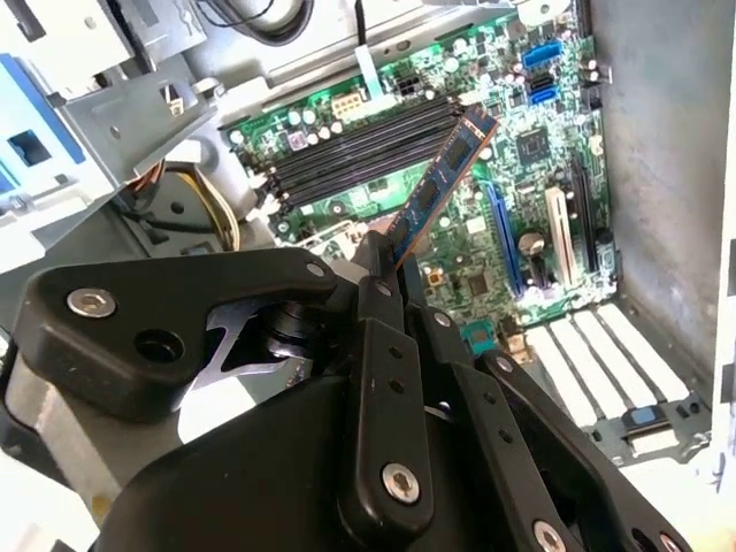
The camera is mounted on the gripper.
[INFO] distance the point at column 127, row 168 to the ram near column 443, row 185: 13 cm.
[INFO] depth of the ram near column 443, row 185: 14 cm.
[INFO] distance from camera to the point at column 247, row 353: 10 cm.
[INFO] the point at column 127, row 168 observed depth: 19 cm.
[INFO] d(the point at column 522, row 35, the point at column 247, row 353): 27 cm.
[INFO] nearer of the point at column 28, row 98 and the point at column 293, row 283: The point at column 293, row 283.
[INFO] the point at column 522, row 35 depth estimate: 28 cm.
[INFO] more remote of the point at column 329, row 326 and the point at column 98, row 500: The point at column 329, row 326.
